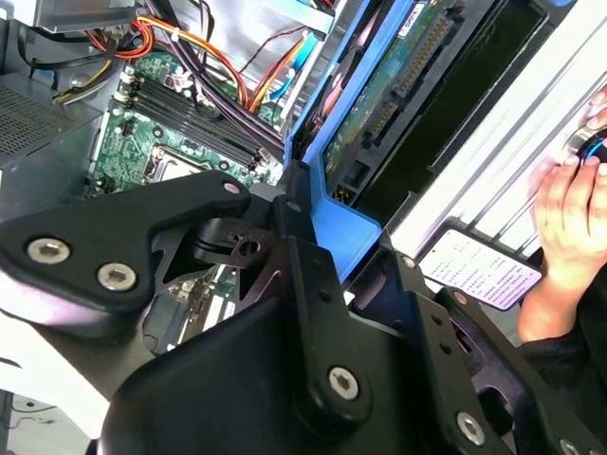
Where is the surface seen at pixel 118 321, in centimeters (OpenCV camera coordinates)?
(-3.1, 1.6, 6.3)

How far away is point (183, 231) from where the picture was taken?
0.093 m

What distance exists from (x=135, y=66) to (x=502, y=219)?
1.432 ft

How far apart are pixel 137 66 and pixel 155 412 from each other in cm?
37.5

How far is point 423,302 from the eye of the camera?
0.100 metres

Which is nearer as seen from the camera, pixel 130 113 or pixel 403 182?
pixel 403 182

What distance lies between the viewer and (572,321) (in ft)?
1.770

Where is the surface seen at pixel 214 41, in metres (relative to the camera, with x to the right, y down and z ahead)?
(-0.084, -0.176, 0.357)

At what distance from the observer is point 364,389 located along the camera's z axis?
66mm

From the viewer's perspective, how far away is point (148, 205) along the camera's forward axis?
87mm

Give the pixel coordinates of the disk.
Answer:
(389,85)

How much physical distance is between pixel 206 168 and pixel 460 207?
11.69 inches

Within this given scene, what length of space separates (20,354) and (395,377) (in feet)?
0.237

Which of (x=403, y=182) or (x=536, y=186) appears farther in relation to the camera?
(x=536, y=186)

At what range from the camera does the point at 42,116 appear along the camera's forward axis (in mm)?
330

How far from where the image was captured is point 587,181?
373mm

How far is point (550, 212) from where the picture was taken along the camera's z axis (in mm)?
409

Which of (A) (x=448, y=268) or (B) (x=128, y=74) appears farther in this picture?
(A) (x=448, y=268)
